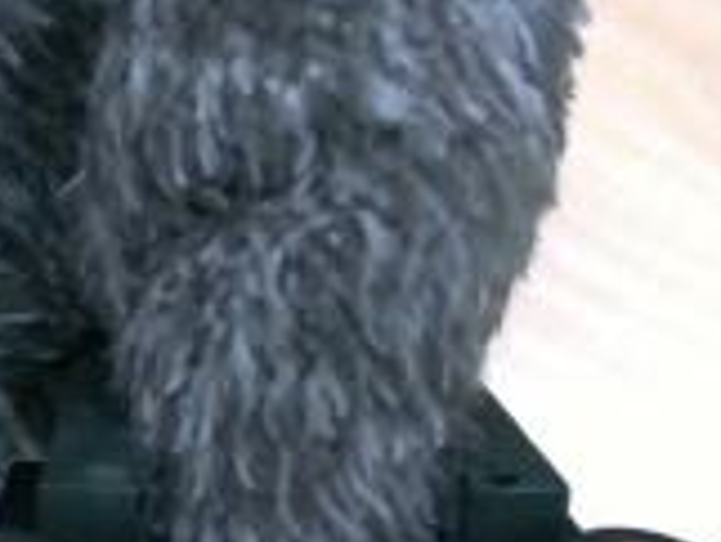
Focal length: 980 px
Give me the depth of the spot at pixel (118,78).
8.0cm.
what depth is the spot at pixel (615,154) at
25.9cm.
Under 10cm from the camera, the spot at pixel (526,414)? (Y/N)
N.
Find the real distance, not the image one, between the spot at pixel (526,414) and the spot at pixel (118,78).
15.7cm.
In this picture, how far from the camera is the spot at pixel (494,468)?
8.2cm.
